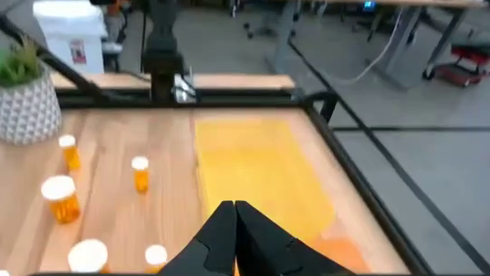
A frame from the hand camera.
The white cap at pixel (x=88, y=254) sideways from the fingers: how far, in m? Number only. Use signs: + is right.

-0.150

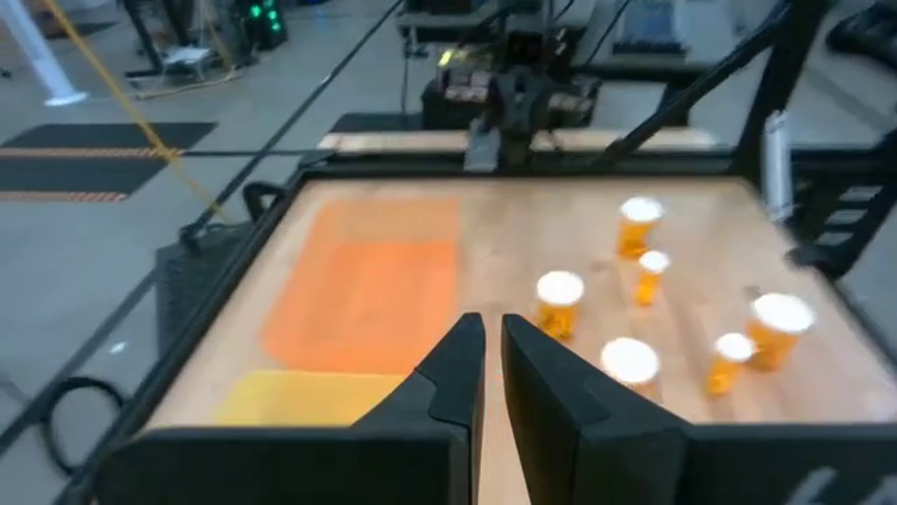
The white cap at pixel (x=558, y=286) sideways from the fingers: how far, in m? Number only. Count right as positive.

0.096

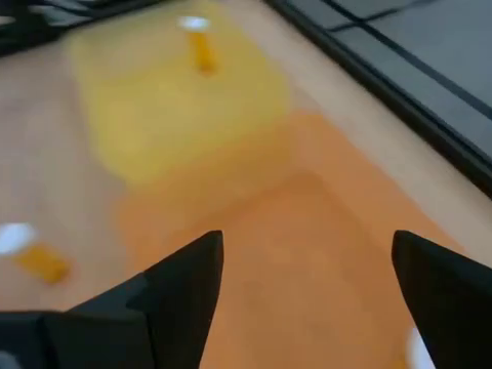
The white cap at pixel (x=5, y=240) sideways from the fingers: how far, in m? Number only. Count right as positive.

-0.206

